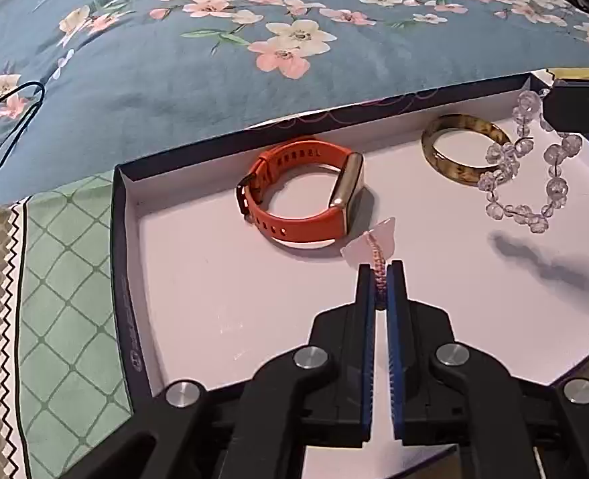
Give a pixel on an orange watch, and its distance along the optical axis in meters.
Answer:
(299, 194), 0.233 meters

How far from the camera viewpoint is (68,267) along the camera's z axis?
0.209 metres

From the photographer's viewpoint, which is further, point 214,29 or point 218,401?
point 214,29

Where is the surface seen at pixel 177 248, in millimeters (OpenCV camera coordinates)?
(-62, 6, 215)

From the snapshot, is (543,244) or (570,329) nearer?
(570,329)

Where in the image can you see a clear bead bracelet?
(534,167)

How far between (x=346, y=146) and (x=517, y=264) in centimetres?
12.4

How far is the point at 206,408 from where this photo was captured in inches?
3.01

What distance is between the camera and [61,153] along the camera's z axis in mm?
365

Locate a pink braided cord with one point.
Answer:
(378, 257)

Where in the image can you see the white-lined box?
(185, 274)

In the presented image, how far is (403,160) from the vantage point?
0.806 feet

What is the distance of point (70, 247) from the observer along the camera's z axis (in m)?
0.217

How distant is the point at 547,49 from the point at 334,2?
39.2 centimetres

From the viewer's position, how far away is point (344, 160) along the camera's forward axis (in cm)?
22.7

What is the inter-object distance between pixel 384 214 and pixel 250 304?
0.287 ft

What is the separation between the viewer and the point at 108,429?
0.155 metres

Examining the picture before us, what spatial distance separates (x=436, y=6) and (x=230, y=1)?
0.384m

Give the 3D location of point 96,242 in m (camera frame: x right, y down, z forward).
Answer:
(-0.115, 0.006, 0.220)

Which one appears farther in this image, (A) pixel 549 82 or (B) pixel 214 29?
(B) pixel 214 29

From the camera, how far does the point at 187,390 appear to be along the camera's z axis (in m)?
0.078
